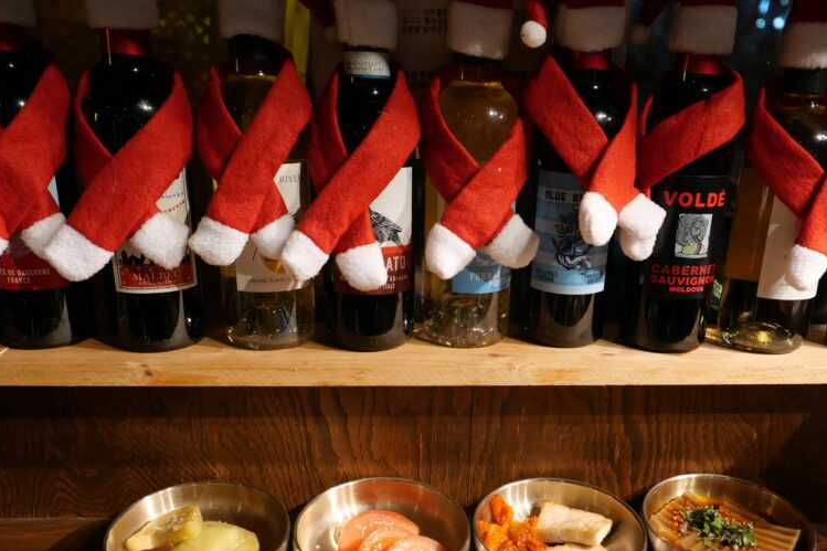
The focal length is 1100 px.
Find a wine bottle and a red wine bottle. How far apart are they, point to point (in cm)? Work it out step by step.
Wine bottle: at (130, 274), depth ≈ 80.4 cm
Red wine bottle: at (21, 269), depth ≈ 80.0 cm
Gap in the image plane ≈ 7.9 cm
Depth gap = 80.4 - 80.0 = 0.4 cm
Total distance = sqrt(gap in the image plane^2 + depth gap^2) = sqrt(7.9^2 + 0.4^2) = 7.9 cm
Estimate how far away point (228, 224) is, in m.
0.77
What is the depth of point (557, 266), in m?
0.83
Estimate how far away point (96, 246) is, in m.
0.76
